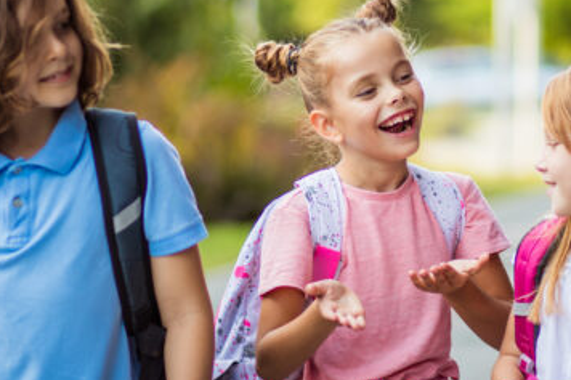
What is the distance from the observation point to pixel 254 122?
15726 mm

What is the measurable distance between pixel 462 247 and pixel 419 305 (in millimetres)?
163

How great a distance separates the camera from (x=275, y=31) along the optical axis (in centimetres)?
4425

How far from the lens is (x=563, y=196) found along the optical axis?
2.91 meters

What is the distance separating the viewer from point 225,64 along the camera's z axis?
56.6ft

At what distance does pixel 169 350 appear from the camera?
2.95 meters

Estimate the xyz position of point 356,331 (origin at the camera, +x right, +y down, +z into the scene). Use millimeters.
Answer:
(156, 308, 3145)

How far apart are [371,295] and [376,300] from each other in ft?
0.05

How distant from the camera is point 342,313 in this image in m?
2.78

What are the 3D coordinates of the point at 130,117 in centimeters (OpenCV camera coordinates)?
(-33, -15, 305)

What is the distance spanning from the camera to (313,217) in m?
3.13

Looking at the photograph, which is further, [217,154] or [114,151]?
[217,154]

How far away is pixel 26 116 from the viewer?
9.98ft

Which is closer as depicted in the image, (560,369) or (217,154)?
(560,369)

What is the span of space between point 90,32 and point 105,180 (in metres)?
0.34

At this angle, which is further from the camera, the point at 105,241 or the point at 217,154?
the point at 217,154

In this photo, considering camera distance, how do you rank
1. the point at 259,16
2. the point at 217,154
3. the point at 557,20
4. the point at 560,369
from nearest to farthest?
1. the point at 560,369
2. the point at 217,154
3. the point at 259,16
4. the point at 557,20

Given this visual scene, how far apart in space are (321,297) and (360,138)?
18.0 inches

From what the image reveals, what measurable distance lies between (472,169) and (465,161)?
1408 millimetres

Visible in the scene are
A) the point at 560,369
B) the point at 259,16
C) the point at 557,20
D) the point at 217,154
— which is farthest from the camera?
the point at 557,20

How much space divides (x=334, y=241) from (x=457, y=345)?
210 inches

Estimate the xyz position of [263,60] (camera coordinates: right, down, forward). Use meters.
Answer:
(-0.05, -0.31, 3.40)

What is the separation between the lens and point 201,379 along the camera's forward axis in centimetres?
295
